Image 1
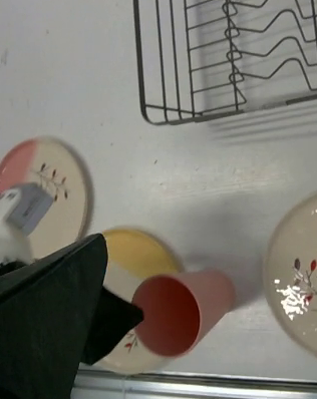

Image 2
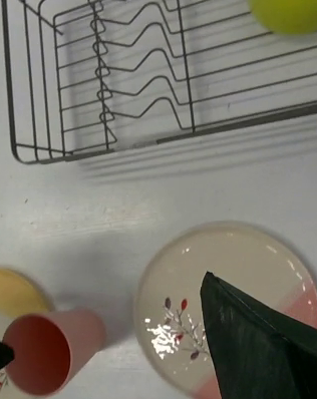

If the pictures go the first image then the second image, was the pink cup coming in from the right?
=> yes
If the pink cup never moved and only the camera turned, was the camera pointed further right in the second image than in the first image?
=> yes
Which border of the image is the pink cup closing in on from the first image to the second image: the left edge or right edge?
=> left edge
